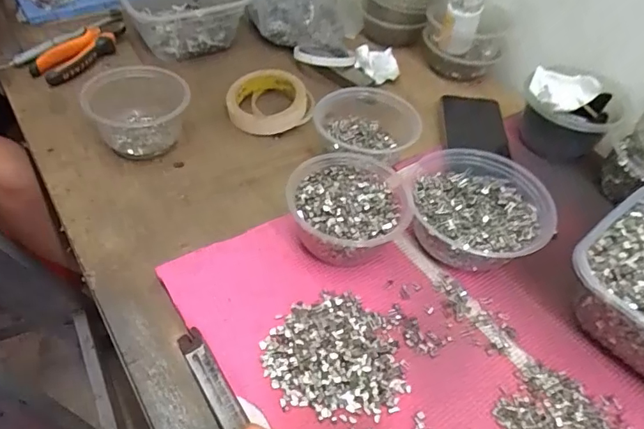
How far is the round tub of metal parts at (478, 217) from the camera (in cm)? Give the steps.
Opposite edges: (414, 211), (557, 211)
Physical size ≈ 14.1 cm
Apparent size = 557 − 414 = 143 px
Focal length ≈ 500 px
Depth = focal length × physical size ÷ apparent size = 500 × 14.1 ÷ 143 = 49.3 cm
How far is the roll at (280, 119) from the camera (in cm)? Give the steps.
Opposite edges: (225, 102), (310, 102)
Physical size ≈ 10.8 cm
Apparent size = 310 − 225 = 85 px
Depth = focal length × physical size ÷ apparent size = 500 × 10.8 ÷ 85 = 63.5 cm
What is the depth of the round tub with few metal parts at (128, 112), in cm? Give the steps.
Opposite edges: (79, 99), (190, 99)
Physical size ≈ 13.0 cm
Apparent size = 190 − 79 = 111 px
Depth = focal length × physical size ÷ apparent size = 500 × 13.0 ÷ 111 = 58.6 cm
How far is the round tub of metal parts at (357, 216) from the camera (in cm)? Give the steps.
Opposite edges: (288, 208), (413, 208)
Physical size ≈ 12.3 cm
Apparent size = 413 − 288 = 125 px
Depth = focal length × physical size ÷ apparent size = 500 × 12.3 ÷ 125 = 49.2 cm
